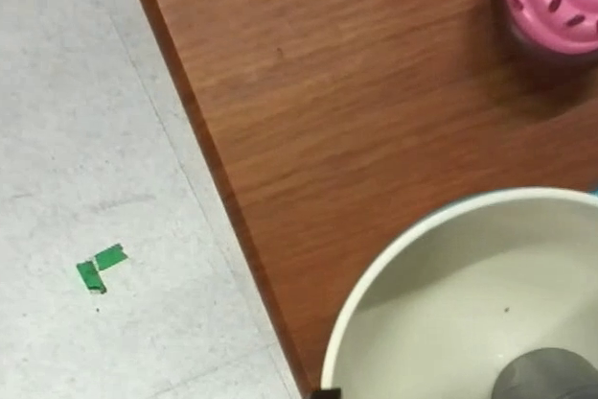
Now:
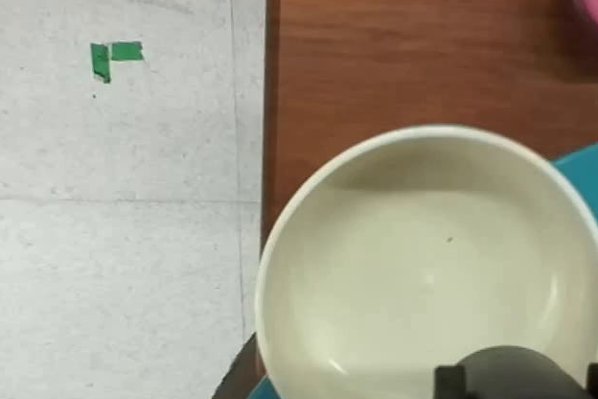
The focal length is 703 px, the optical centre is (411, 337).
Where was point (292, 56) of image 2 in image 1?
[261, 219]
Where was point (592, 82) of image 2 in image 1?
[574, 106]
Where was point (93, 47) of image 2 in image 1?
[79, 267]
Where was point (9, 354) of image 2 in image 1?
out of view
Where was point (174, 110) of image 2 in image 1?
[173, 290]
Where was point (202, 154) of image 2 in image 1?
[214, 318]
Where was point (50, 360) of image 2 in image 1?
out of view
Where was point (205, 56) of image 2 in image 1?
[180, 229]
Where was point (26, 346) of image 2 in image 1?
out of view
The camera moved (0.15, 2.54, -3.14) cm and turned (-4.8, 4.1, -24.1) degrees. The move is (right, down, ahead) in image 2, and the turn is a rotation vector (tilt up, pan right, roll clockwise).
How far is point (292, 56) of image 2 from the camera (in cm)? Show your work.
Same point in image 1: (261, 219)
Lens distortion: small
Without the rotation = (261, 219) rotated by (4.8, -4.1, 24.1) degrees = (282, 93)
Shift in y = 93 - 56 = 37 px
Pixels from centre = 93 - 337 = -244 px
Depth = (focal length × move down - pixels from centre × move ahead) / shift = (703 × 2.54 - (-244) × (-3.14)) / 37 = (1785.62 - 766.16) / 37 = 1019.46 / 37 = 27.6 cm
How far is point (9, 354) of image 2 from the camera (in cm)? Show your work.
Same point in image 1: out of view, so can't triangulate
Depth by eye ≈ 105.3 cm
